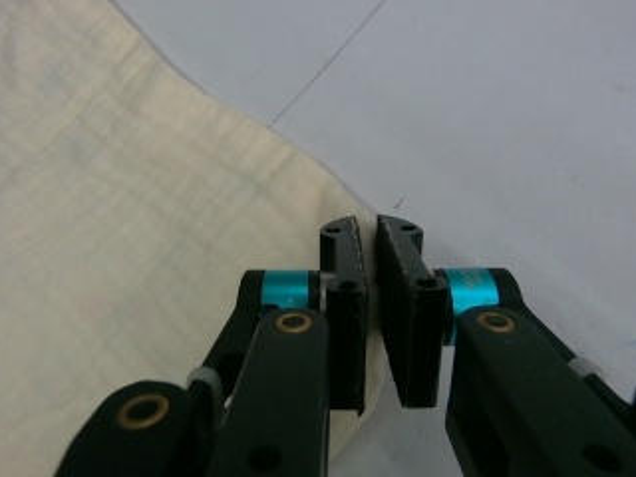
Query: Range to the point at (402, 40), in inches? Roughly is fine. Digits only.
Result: 6
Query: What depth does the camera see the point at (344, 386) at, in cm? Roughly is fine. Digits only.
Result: 8
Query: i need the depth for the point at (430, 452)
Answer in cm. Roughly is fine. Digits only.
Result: 11
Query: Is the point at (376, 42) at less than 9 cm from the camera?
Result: no
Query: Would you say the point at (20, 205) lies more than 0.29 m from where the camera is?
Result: no
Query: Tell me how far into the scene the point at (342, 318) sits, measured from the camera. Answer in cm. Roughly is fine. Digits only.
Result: 8
